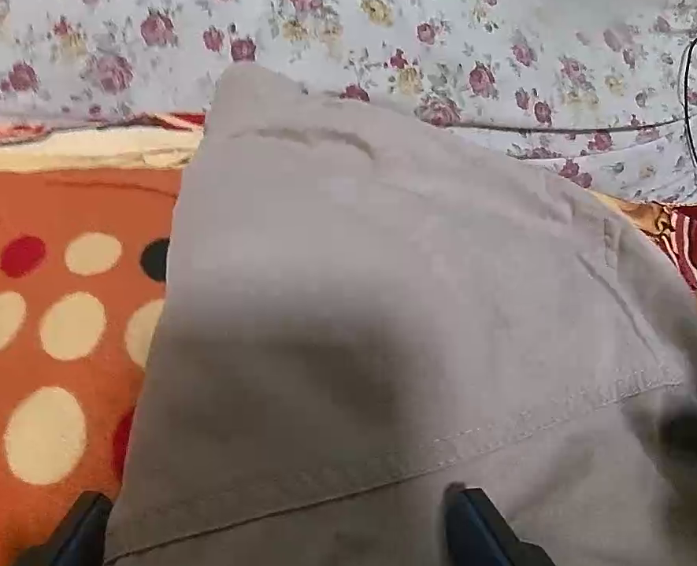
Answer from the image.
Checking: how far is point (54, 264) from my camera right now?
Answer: 19.9 cm
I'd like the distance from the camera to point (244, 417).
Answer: 10.2 cm
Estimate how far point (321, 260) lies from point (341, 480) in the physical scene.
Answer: 6.0 cm
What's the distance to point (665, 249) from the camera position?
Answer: 40.2 cm
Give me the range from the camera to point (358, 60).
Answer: 35.0 cm
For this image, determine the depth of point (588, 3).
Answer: 41.0 cm
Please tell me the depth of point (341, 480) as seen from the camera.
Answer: 9.8 cm
